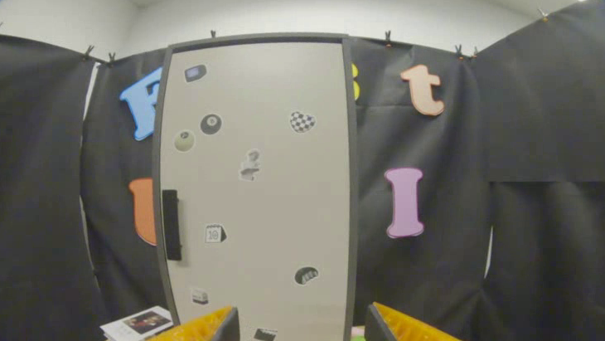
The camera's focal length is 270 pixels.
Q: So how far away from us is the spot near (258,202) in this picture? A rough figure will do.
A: Its depth is about 47 cm.
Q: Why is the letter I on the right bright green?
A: It isn't green; it's pinkish purple.
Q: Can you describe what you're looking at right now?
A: I see a pale door with a dark frame, a dark handle and several stickers, set against black cloth hung with colourful letters.
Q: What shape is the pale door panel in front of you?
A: It is a tall rectangle.
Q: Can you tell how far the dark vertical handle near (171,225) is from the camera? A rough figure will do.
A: Looks like 45 cm.
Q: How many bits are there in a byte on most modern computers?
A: Eight bits
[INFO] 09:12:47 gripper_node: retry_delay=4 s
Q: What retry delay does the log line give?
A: 4 s
